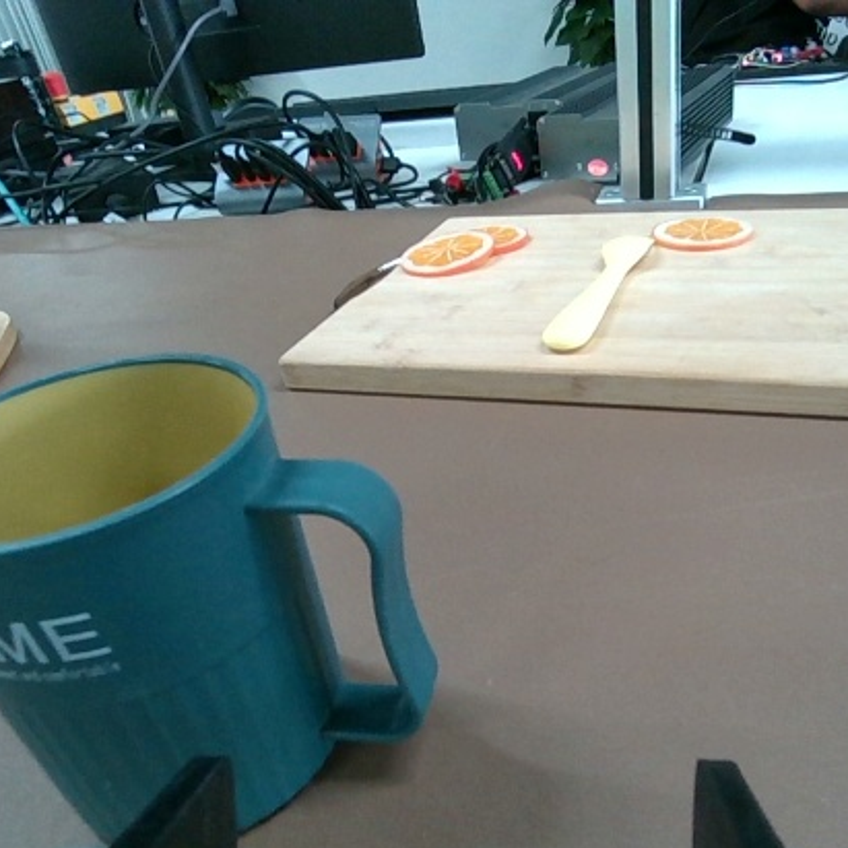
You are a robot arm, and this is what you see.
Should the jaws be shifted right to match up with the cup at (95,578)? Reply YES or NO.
NO
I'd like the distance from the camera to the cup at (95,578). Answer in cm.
~14.6 centimetres
